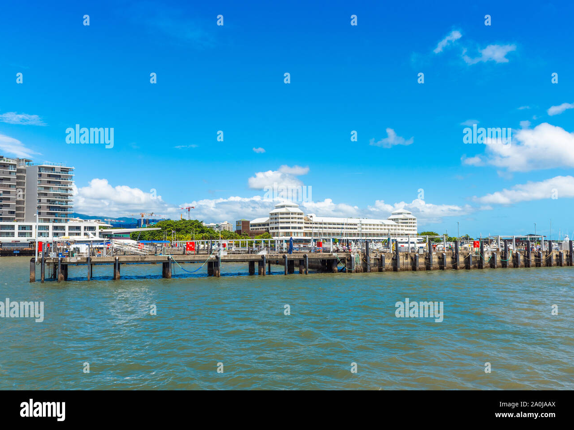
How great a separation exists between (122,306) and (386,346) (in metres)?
20.5

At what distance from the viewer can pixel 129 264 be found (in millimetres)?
77056

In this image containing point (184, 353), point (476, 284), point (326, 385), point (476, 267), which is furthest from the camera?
point (476, 267)

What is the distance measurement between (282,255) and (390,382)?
3762cm

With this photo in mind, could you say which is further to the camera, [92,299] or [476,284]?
[476,284]

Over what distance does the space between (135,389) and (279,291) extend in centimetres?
2326

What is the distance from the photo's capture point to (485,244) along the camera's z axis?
75.2 m

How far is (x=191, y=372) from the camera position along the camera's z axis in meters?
15.2

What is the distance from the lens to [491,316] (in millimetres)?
24847

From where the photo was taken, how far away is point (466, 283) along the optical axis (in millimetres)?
42802

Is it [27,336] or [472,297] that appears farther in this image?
[472,297]

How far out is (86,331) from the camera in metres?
21.4

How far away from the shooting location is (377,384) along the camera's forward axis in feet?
46.7

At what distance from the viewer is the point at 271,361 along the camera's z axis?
1650 cm

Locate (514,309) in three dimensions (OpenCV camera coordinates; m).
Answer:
(16.57, 6.92, 27.15)

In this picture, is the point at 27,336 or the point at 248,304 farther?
the point at 248,304

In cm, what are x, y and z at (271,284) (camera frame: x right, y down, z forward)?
(-173, 790, 4266)

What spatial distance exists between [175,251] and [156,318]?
122ft

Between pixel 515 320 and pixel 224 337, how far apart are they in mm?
18454

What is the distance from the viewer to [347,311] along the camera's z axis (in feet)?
87.6

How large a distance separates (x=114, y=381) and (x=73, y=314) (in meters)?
13.8

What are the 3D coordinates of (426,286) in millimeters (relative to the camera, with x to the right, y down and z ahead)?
(14665, 7584, 39375)

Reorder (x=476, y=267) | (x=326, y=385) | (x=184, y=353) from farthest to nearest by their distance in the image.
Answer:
1. (x=476, y=267)
2. (x=184, y=353)
3. (x=326, y=385)
